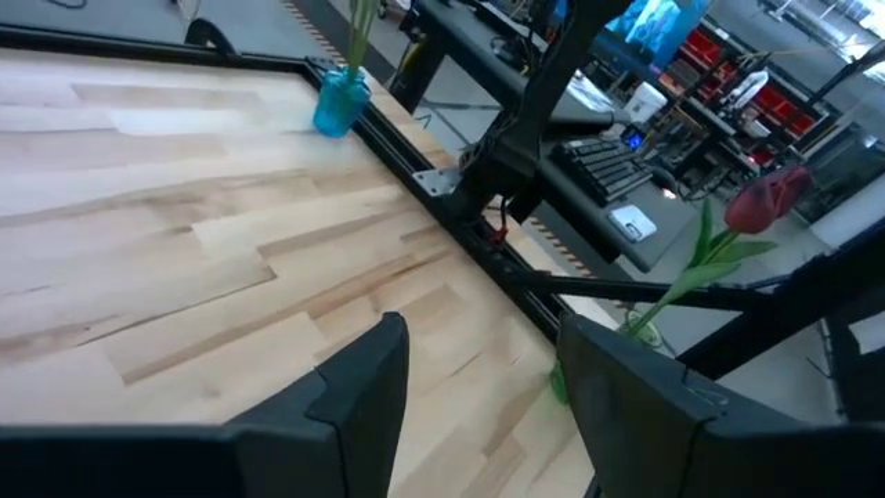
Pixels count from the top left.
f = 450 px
the held tulip @ column 764, row 202 left-right relation to gripper: Right.
